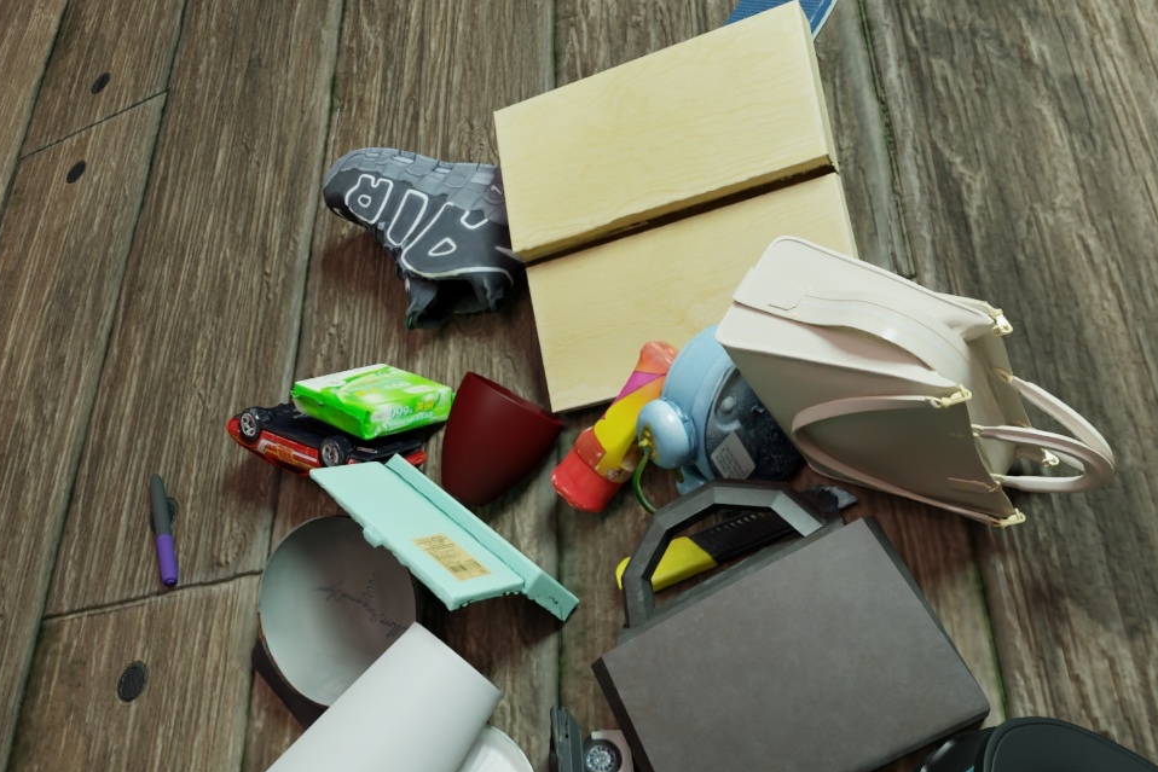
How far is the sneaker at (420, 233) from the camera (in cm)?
100.5
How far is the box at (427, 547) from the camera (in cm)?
82.0
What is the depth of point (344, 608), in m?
0.83
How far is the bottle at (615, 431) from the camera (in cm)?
80.9
